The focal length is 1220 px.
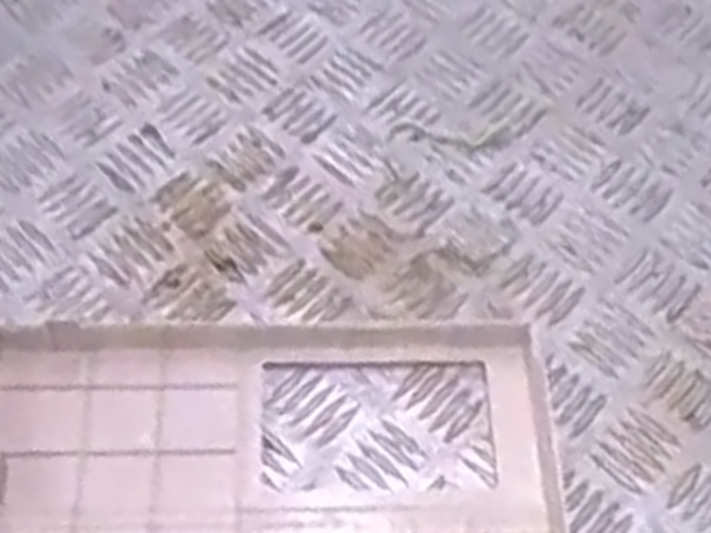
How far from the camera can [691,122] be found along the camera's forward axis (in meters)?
0.695

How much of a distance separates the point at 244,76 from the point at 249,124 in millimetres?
33

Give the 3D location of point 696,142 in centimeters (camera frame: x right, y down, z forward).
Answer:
(19.1, -6.9, 68.8)

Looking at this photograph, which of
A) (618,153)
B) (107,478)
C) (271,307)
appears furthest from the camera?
(618,153)

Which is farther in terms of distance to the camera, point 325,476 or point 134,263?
point 134,263

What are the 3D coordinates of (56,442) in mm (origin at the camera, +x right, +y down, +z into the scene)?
(-138, 81, 559)

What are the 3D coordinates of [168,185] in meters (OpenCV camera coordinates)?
(-0.101, -0.044, 0.662)

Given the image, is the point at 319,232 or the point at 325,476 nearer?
the point at 325,476

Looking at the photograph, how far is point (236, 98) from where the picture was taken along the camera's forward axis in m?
0.694

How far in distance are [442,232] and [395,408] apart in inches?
4.25

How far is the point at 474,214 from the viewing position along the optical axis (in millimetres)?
650

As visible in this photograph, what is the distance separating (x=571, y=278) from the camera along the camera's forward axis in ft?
2.060

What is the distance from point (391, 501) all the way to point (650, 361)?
0.151m

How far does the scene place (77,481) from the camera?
0.549 m

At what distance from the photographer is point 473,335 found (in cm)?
59.7

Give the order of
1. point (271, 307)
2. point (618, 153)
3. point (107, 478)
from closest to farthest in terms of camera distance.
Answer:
point (107, 478) → point (271, 307) → point (618, 153)

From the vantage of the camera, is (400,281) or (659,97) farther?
(659,97)

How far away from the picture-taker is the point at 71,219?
644mm

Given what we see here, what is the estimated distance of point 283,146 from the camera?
26.72 inches

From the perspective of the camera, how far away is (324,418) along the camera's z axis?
1.887 ft

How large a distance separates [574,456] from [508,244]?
12.7 centimetres

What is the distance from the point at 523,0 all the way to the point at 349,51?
0.114 meters

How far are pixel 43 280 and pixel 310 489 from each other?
7.08 inches
